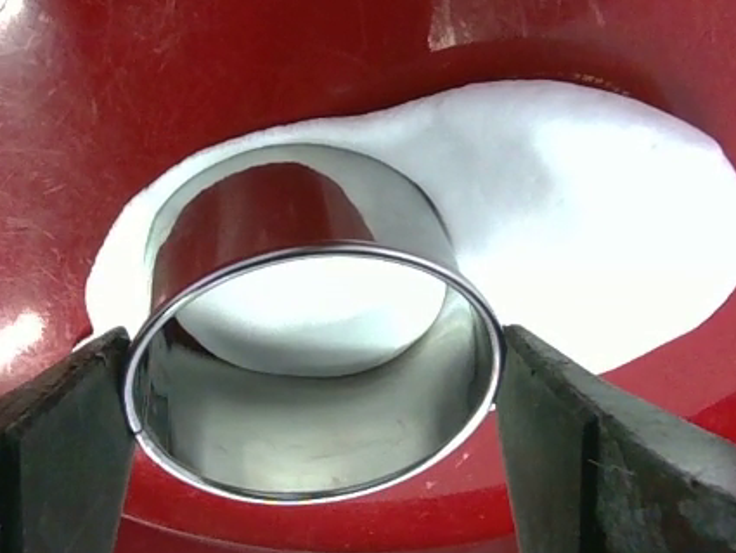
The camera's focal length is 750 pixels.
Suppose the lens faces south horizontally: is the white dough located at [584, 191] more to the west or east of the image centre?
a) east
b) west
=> b
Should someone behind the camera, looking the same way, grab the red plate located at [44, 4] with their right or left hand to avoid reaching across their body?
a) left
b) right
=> a
